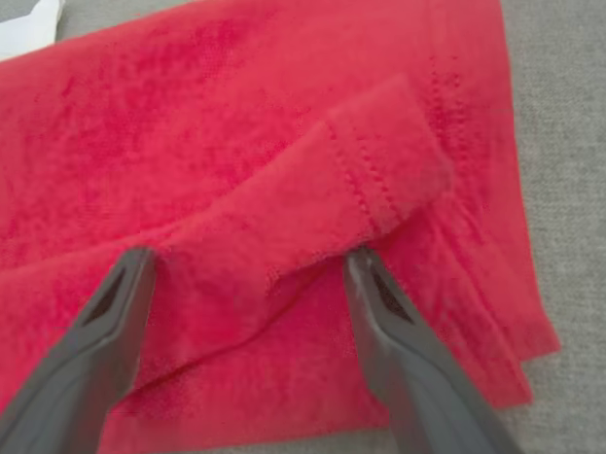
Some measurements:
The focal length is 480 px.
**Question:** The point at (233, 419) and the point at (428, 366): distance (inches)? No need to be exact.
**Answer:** 2 in.

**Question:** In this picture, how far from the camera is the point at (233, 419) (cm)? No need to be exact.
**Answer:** 10 cm.

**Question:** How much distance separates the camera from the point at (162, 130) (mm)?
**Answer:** 126 mm.

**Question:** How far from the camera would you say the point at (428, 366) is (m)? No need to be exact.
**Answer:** 0.07 m.

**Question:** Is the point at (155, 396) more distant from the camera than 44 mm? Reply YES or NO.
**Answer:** YES.

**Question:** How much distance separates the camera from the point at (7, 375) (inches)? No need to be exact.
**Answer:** 4 in.

